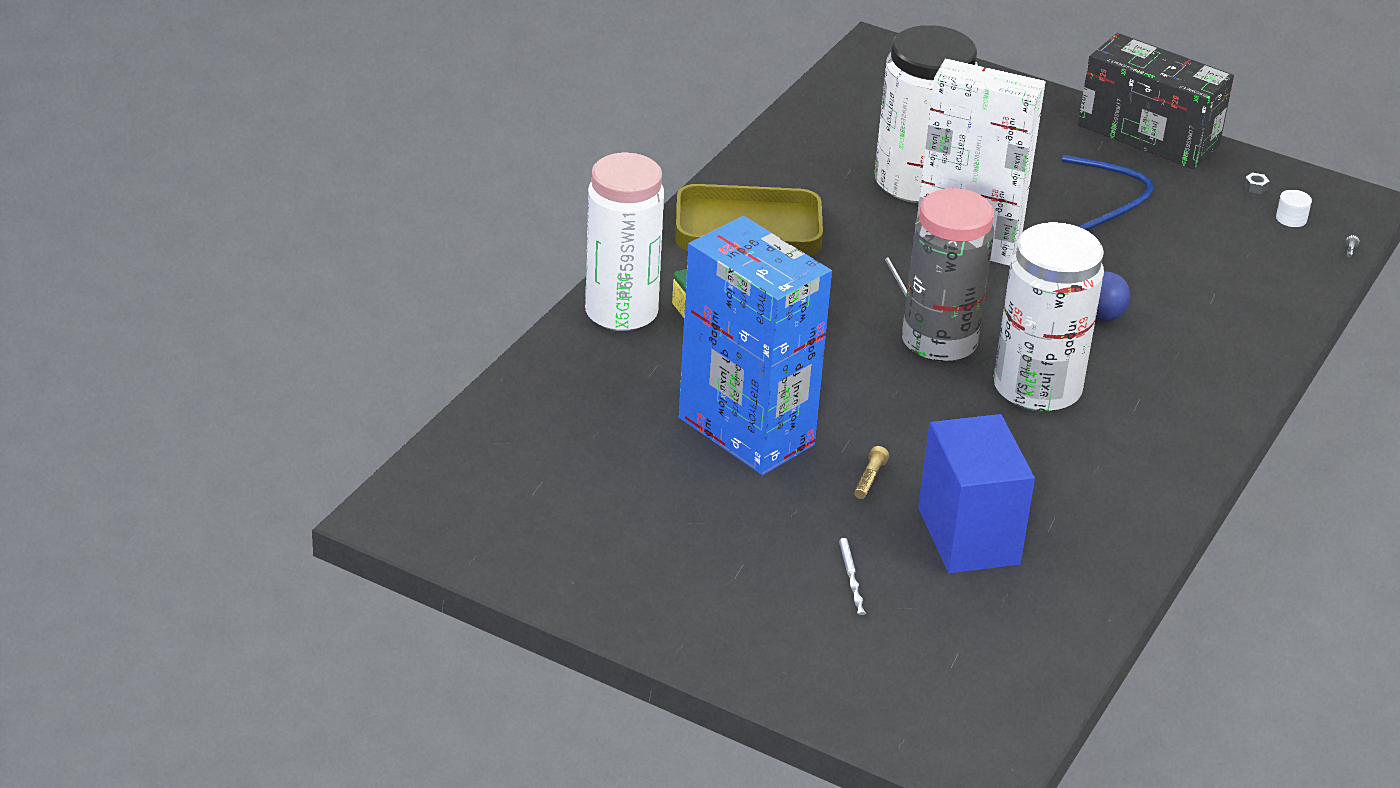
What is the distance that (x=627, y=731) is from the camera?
10.047 feet

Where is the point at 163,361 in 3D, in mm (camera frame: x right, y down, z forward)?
(-751, -45, 3586)

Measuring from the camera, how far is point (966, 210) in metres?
2.091

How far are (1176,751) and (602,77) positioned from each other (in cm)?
167.9

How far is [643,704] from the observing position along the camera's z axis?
3.099 meters

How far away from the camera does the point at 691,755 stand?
9.962 feet

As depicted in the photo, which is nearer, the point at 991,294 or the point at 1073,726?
the point at 1073,726

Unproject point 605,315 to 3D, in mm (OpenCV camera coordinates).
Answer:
(-80, -66, 2157)

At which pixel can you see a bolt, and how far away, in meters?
[871,470], 2.021 meters

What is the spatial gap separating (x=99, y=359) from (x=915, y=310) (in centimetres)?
177.0

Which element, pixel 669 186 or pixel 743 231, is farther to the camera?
pixel 669 186

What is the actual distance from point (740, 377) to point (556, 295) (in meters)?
1.782

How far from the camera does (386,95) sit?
4172 millimetres

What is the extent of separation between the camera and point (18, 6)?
4339mm

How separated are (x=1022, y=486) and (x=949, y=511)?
59 mm

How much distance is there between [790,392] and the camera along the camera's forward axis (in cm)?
199.8

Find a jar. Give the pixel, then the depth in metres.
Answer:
(948,275), 2.097 metres

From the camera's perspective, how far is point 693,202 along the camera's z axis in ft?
7.631

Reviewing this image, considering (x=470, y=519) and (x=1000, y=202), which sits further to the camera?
(x=1000, y=202)
